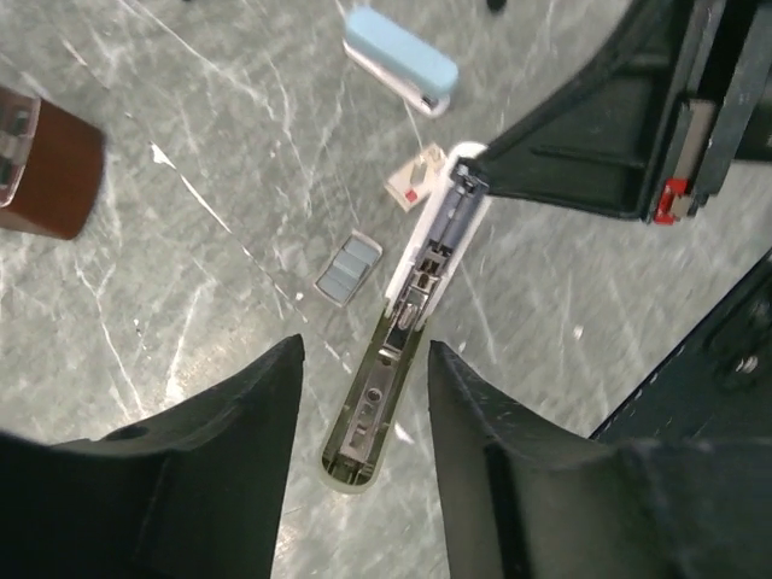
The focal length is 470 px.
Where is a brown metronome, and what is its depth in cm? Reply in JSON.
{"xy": [52, 151], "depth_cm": 32.2}
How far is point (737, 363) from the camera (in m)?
0.428
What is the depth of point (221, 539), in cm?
7.7
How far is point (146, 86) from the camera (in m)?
0.387
